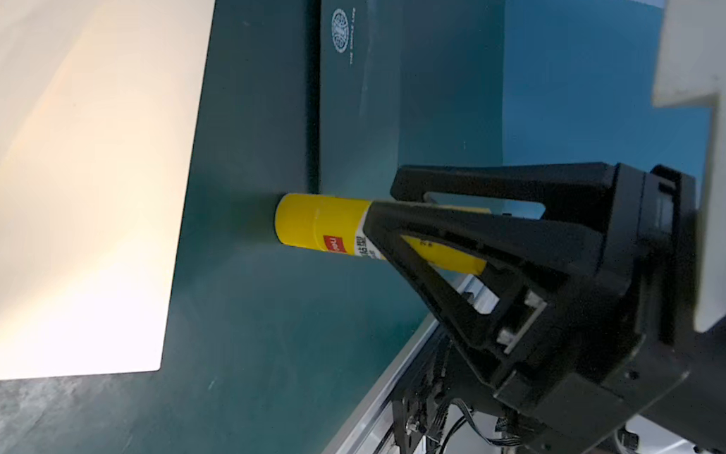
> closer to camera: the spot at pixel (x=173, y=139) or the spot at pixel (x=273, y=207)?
spot at pixel (x=173, y=139)
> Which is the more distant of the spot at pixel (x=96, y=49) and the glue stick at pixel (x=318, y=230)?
glue stick at pixel (x=318, y=230)
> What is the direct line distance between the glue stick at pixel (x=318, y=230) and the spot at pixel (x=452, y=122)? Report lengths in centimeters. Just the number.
26.3
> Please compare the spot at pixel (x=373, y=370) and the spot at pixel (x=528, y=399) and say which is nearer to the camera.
spot at pixel (x=528, y=399)
